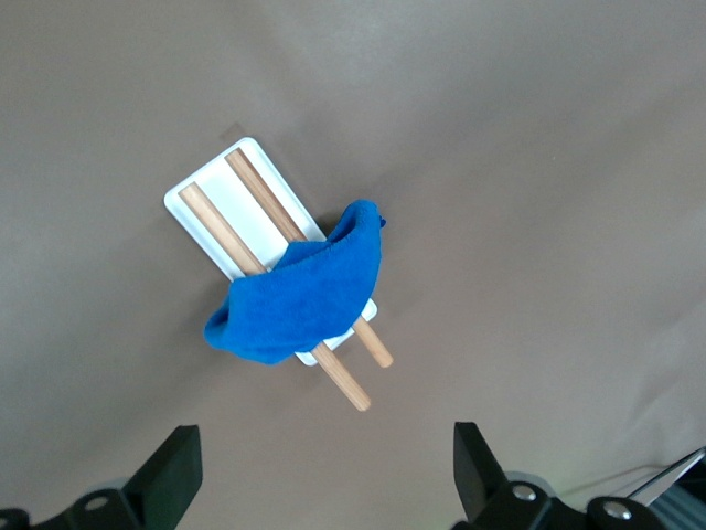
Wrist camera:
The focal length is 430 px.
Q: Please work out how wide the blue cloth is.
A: It's about 2.7 inches across.
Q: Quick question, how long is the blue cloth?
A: It comes to about 6.0 inches.
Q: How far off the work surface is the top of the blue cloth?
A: Its top is 6.4 inches up.
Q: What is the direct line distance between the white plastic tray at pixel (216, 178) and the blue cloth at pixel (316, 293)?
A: Around 7.0 inches, point to point.
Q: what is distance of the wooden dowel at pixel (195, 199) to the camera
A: The camera is 11.4 inches from the wooden dowel at pixel (195, 199).
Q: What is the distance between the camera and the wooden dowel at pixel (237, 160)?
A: Its depth is about 12.4 inches.
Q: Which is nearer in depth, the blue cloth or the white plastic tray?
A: Pretty sure it's the blue cloth.
